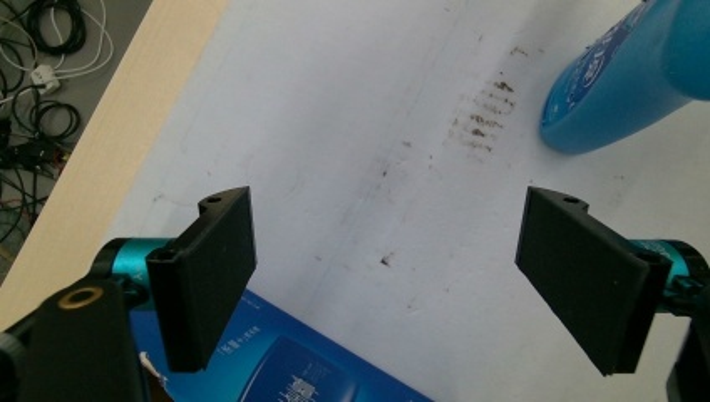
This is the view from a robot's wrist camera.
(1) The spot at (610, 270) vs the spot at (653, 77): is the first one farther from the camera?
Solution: no
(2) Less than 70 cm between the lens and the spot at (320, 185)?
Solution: yes
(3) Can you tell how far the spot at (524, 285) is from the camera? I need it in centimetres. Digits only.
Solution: 29.7
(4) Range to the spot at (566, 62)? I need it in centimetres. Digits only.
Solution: 30.4
